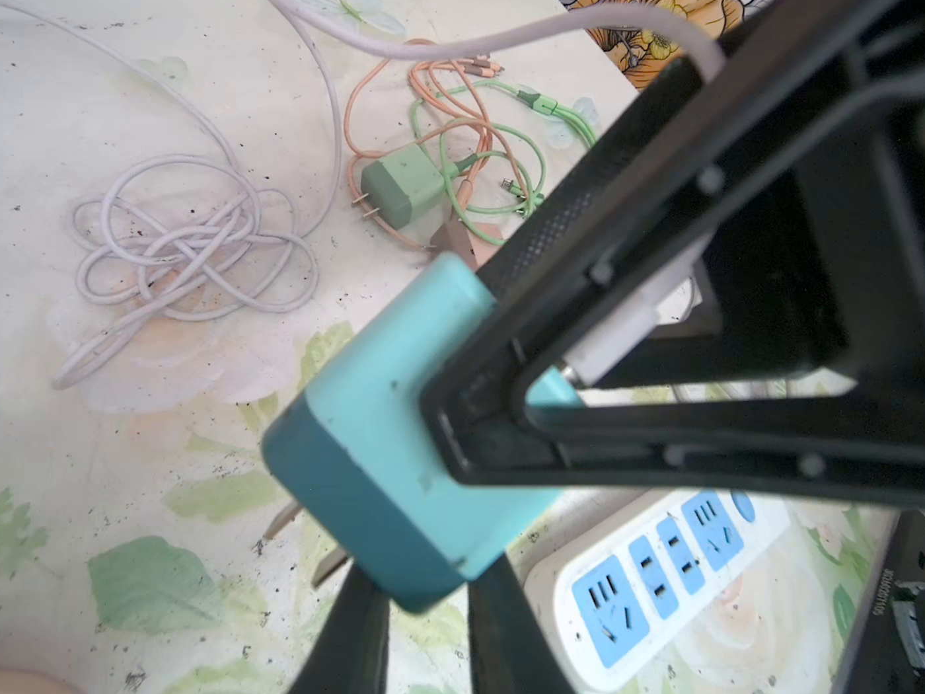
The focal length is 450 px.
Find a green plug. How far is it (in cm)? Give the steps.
Pixel: (398, 192)
Edges: (371, 205), (437, 166)
Size in pixels = sqrt((437 - 371)**2 + (205 - 166)**2) = 77 px
Real size ~ 5.2 cm
Distance from the camera = focal length * real size / size in pixels = 450 * 5.2 / 77 = 30.4 cm
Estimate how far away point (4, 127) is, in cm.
24.5
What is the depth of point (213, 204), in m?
0.271
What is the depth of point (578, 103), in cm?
49.1
